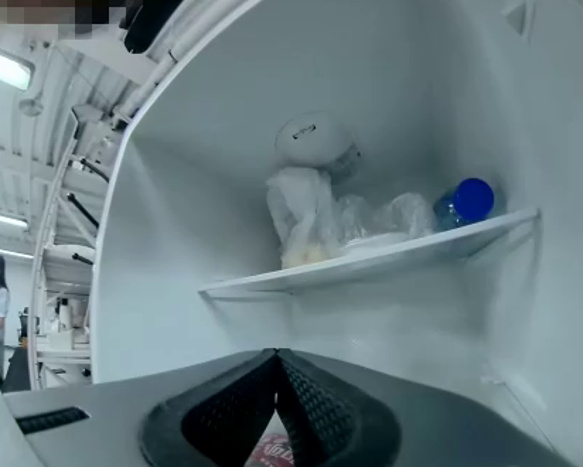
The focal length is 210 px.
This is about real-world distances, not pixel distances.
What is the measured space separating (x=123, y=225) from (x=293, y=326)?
422mm

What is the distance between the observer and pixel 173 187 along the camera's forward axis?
31.6 cm

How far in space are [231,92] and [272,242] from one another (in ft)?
1.126

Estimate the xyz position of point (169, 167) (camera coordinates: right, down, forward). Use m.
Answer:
(-0.203, -0.111, 0.317)

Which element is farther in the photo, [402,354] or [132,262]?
[402,354]

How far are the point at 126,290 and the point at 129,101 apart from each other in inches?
72.21

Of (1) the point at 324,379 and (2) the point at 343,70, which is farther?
(2) the point at 343,70

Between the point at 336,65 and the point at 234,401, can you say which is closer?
the point at 234,401

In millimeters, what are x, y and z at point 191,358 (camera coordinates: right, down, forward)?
(-142, 181, 262)

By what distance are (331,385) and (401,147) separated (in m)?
0.411

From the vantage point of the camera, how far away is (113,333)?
0.615ft

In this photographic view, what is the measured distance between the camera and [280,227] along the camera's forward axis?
0.391m

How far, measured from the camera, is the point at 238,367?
0.085 m

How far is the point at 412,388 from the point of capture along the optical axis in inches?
2.60

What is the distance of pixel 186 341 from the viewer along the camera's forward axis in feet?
0.867

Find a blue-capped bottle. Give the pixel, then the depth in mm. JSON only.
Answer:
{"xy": [471, 197], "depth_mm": 186}

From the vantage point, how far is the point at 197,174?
14.33 inches

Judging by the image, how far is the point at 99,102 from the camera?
1.422 meters
